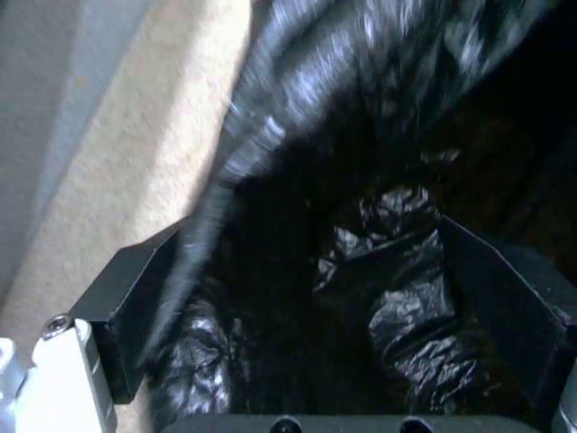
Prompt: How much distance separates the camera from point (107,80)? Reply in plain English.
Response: Relative to the camera, point (107,80) sits at a depth of 41.5 cm.

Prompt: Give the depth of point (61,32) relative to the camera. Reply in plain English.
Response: The distance from the camera to point (61,32) is 34.6 cm.

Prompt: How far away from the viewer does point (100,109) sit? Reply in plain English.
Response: The depth of point (100,109) is 41.7 cm.

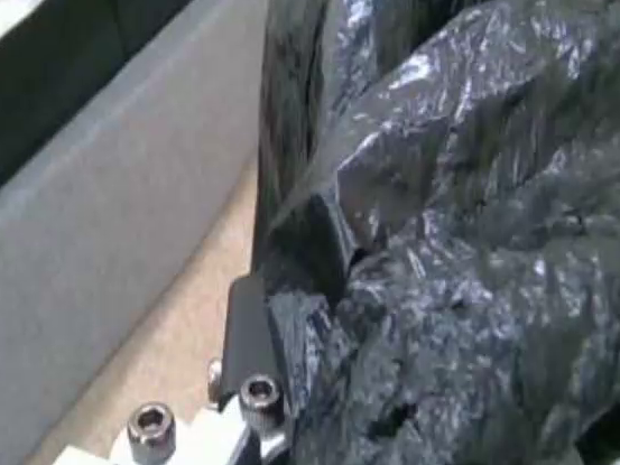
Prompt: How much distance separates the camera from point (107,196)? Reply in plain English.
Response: Relative to the camera, point (107,196) sits at a depth of 52.0 cm.

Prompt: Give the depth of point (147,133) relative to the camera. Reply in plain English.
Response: The distance from the camera to point (147,133) is 55.9 cm.

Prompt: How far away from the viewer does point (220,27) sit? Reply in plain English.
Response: The depth of point (220,27) is 67.0 cm.

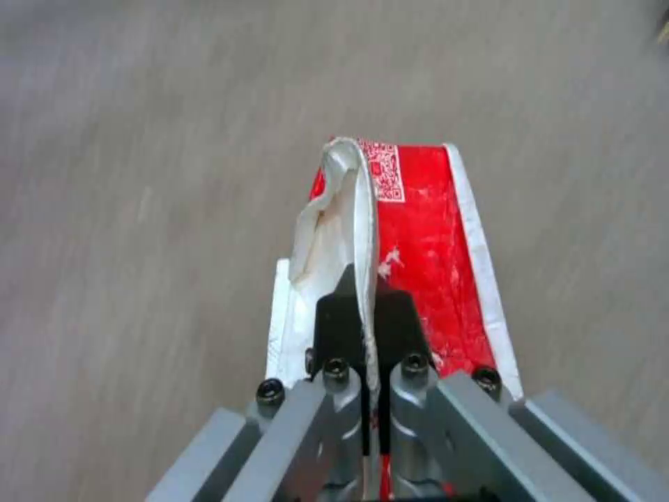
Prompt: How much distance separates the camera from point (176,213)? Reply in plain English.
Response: Relative to the camera, point (176,213) sits at a depth of 22.8 cm.

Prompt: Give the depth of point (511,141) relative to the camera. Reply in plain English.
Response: The distance from the camera to point (511,141) is 24.1 cm.

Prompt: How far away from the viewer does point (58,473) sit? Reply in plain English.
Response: The depth of point (58,473) is 16.3 cm.

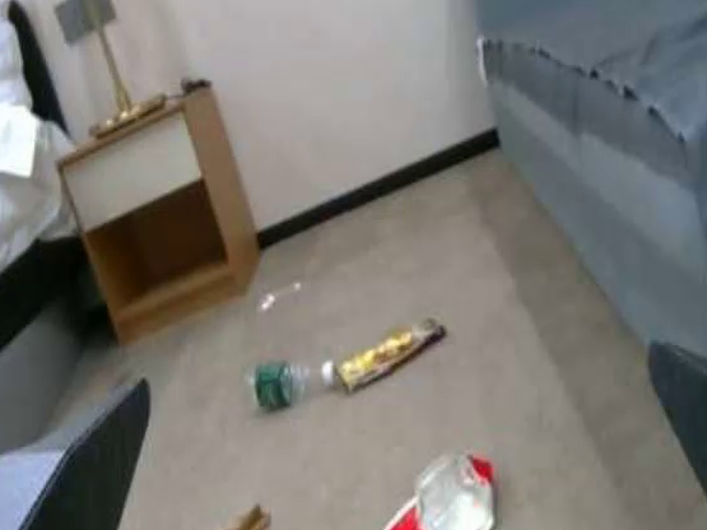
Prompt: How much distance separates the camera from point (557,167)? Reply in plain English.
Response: Relative to the camera, point (557,167) sits at a depth of 102.0 cm.

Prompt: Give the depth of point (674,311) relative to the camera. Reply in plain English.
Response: The distance from the camera to point (674,311) is 64.8 cm.

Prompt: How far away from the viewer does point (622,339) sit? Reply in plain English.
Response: The depth of point (622,339) is 94.1 cm.

